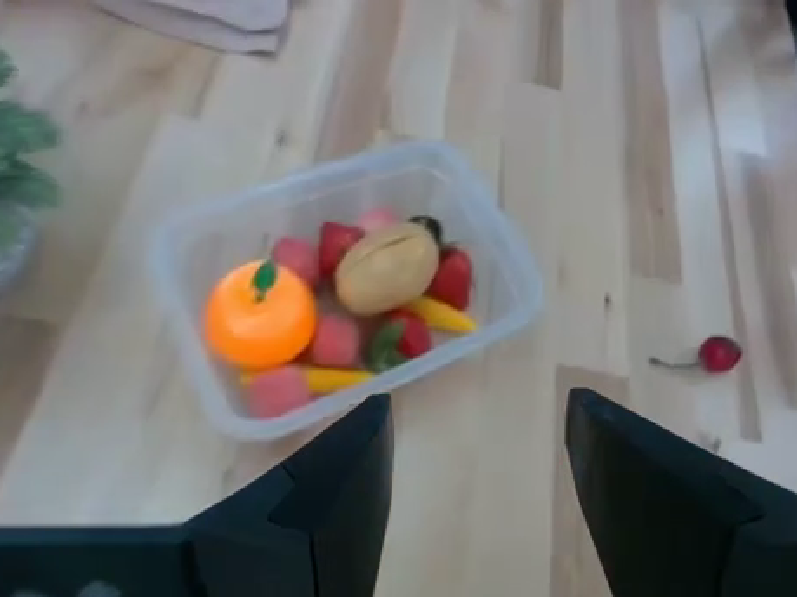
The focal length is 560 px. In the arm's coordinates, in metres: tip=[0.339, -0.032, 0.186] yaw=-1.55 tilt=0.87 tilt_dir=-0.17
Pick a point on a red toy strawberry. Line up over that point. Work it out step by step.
Red toy strawberry: at (403, 337)
Spot straight below the gripper: (362, 543)
Gap right in the image ≈ 0.011 m
Gap up in the image ≈ 0.095 m
Image right, in the arm's axes = (cos(yaw), sin(yaw)) = (cos(-1.55), sin(-1.55)) = (0.021, -1.000)
Image up, in the arm's axes = (-sin(yaw), cos(yaw)) = (1.000, 0.021)
Move = gap right · image right + gap up · image up = 0.011 · (0.021, -1.000) + 0.095 · (1.000, 0.021) = (0.095, -0.009) m
New position = tip + move = (0.339, -0.032) + (0.095, -0.009) = (0.434, -0.041) m
Length of the move = √(0.095² + (-0.009)²) = 0.095 m
Lined up to begin with (within 0.02 m)? 0.095 ≥ 0.02, so no
